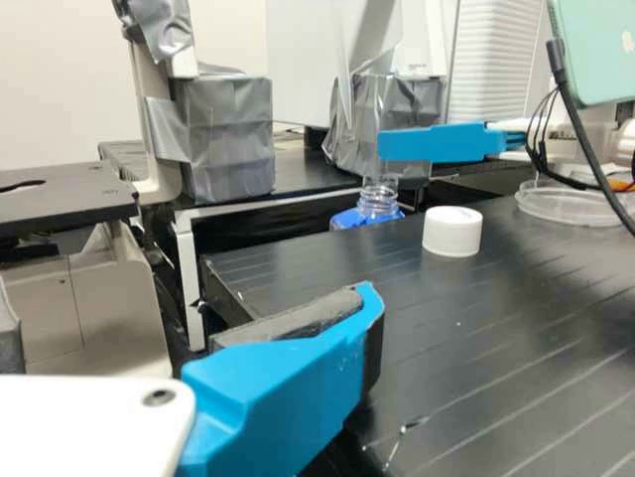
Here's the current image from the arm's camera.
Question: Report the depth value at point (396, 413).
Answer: Around 15.8 centimeters.

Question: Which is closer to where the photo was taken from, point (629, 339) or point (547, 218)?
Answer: Point (629, 339), I think.

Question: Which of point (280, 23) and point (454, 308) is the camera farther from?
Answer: Point (280, 23) is further away.

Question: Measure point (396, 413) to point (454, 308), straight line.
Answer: Best guess: 8.8 centimeters.

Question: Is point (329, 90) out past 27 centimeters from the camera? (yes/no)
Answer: yes

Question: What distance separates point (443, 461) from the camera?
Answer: The camera is 13.9 centimeters from point (443, 461).

